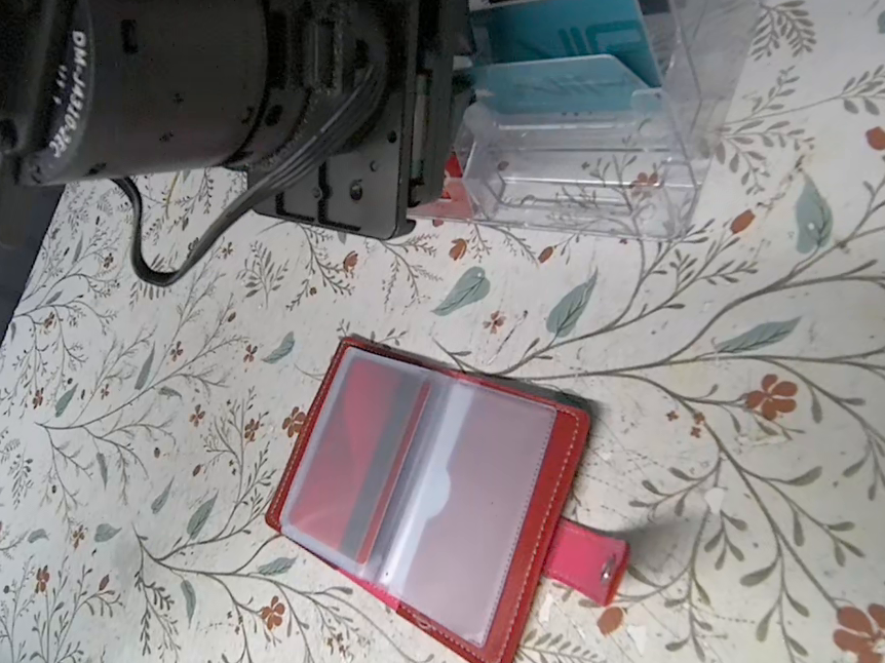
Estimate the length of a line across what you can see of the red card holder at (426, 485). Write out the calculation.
Real span: about 10.4 cm
Edge pixels: (407, 620), (513, 387)
Apparent span = sqrt((513 - 407)^2 + (620 - 387)^2) = 256 px
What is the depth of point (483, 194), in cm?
33.7
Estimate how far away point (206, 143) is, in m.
0.160
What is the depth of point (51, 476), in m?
0.541
